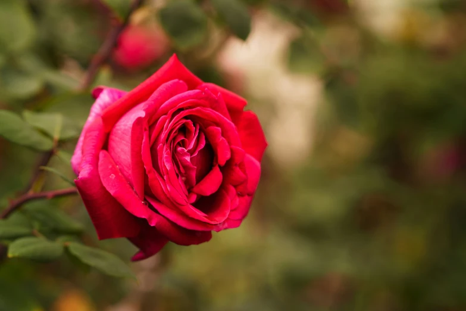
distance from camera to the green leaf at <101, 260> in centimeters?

34.5 centimeters

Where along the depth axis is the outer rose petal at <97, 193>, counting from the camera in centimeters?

31.0 centimeters

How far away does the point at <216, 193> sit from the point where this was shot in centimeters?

32.9 centimeters

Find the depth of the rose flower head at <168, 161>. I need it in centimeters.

30.7 centimeters

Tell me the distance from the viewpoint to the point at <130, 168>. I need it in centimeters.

31.0 centimeters

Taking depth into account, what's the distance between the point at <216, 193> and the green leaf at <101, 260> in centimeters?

6.9 centimeters

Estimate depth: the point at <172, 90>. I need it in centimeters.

32.1 centimeters

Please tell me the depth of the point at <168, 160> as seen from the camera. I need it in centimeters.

30.7 centimeters

